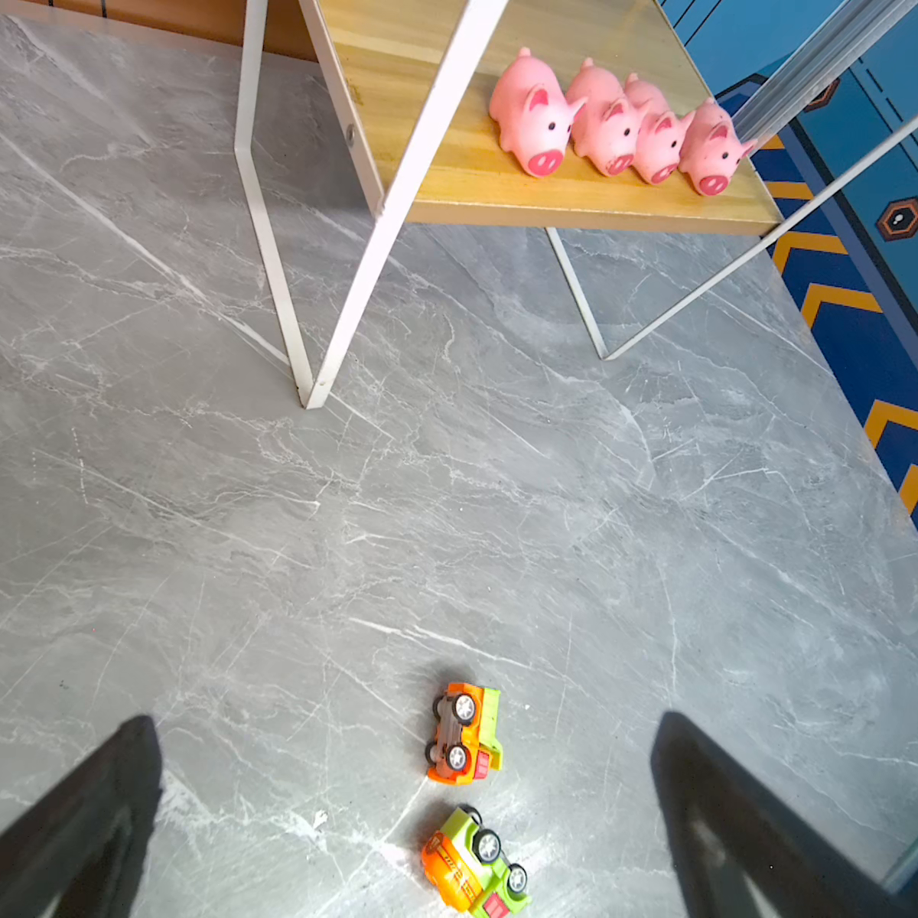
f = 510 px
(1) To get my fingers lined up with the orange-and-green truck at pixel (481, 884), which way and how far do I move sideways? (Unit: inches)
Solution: 1.4 right
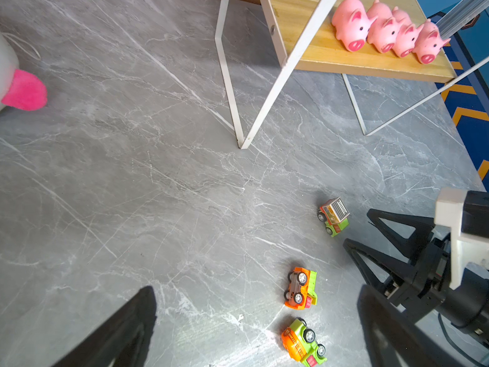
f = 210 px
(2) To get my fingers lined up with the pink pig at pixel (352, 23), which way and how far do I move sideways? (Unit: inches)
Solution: 3.6 right
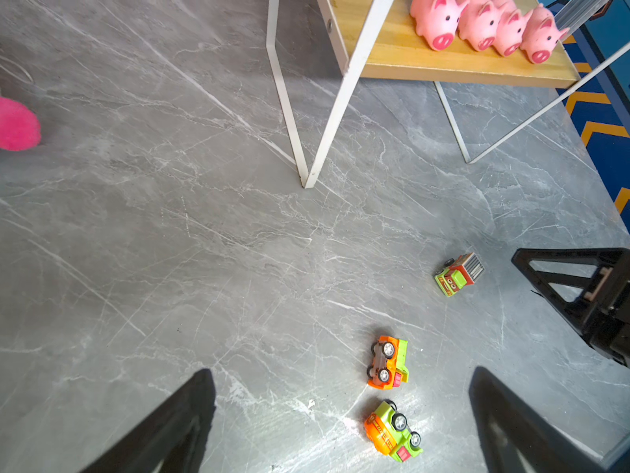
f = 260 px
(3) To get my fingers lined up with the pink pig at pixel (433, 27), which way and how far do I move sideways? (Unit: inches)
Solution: 2.6 right
